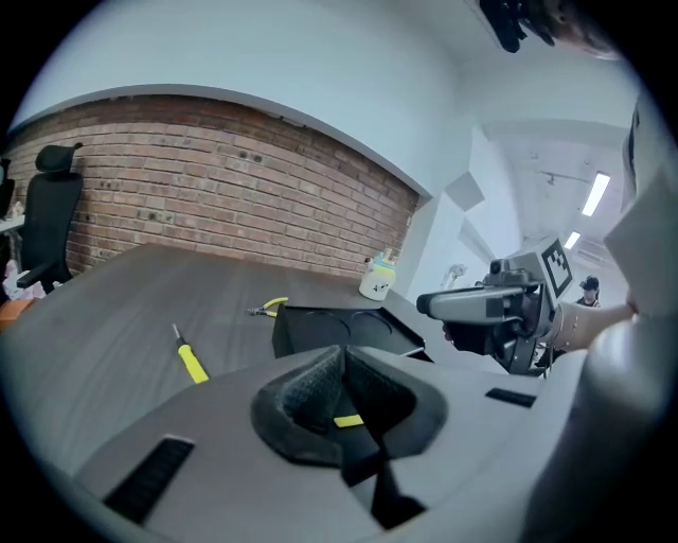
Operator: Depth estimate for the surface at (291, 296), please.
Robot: around 45.3 cm
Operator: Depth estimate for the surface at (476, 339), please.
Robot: around 13.9 cm
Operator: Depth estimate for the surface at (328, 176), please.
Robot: around 75.6 cm
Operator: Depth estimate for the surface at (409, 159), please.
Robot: around 77.7 cm
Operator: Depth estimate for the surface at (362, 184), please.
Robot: around 84.7 cm
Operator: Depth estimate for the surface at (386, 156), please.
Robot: around 71.3 cm
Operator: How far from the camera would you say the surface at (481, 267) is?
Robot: around 218.2 cm
